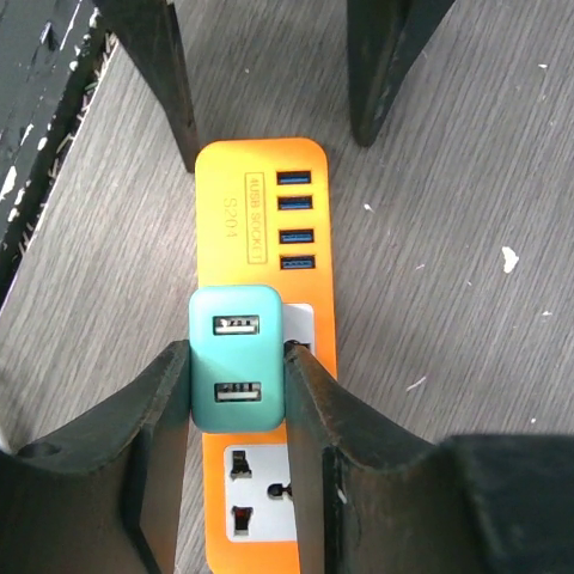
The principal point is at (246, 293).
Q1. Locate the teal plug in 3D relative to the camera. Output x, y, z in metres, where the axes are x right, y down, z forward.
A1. (-0.003, 0.016, 0.133)

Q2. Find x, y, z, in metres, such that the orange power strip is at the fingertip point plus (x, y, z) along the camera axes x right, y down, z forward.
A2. (0.012, -0.041, 0.034)

